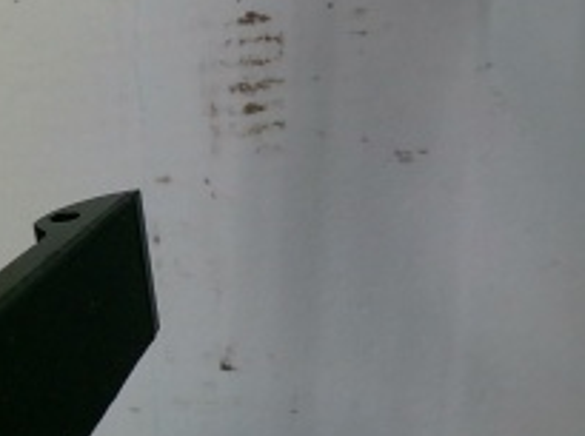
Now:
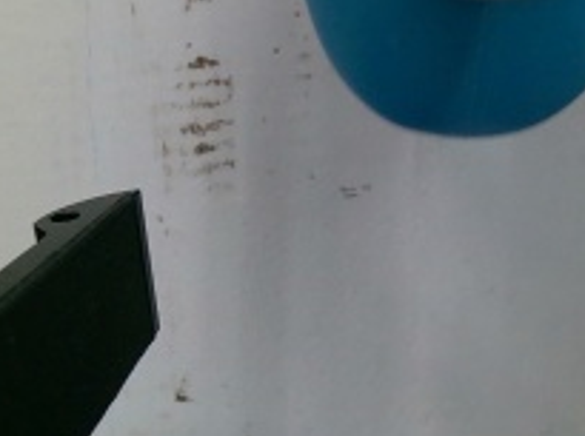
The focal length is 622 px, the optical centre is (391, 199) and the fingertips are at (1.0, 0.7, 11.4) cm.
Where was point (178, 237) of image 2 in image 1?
[225, 201]
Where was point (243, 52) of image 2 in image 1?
[295, 7]
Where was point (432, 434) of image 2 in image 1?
[485, 413]
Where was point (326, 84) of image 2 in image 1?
[383, 41]
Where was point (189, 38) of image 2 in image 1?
out of view
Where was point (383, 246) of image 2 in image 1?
[439, 214]
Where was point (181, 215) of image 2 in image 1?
[228, 177]
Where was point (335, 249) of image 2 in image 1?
[388, 216]
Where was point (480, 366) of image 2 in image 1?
[538, 343]
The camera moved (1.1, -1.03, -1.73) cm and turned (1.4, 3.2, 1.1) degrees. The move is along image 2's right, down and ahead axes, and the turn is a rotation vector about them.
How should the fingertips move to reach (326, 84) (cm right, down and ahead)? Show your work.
Same point in image 1: (383, 41)
Lens distortion: small
Without the rotation = (383, 41) rotated by (-1.4, -3.2, -1.1) degrees = (345, 57)
Parallax in y = 57 - 84 = -27 px
Pixels from centre = 57 - 199 = -142 px
Depth = (focal length × move down - pixels from centre × move ahead) / parallax = (622 × (-1.03) - (-142) × (-1.73)) / (-27) = (-640.66 - 245.66) / (-27) = -886.32 / (-27) = 32.8 cm
Right of the camera = (x - centre x) × depth / focal length = (326 - 391) × 32.8 / 622 = -3.4 cm
Down from the camera = (y - centre y) × depth / focal length = (84 - 199) × 32.8 / 622 = -6.1 cm
Offset = (right, down, depth) - fingertips = (-3.4, -6.1, 32.8) - (1.0, 0.7, 11.4) = (-4.4, -6.8, 21.4) cm
Between the fingers? no
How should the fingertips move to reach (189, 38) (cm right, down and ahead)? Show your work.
Same point in image 1: out of view, so can't triangulate
Depth ≈ 32.8 cm
Right of the camera = (x - centre x) × depth / focal length = (189 - 391) × 32.8 / 622 = -10.7 cm
Down from the camera = (y - centre y) × depth / focal length = (38 - 199) × 32.8 / 622 = -8.5 cm
Offset = (right, down, depth) - fingertips = (-10.7, -8.5, 32.8) - (1.0, 0.7, 11.4) = (-11.7, -9.2, 21.4) cm
Between the fingers? no
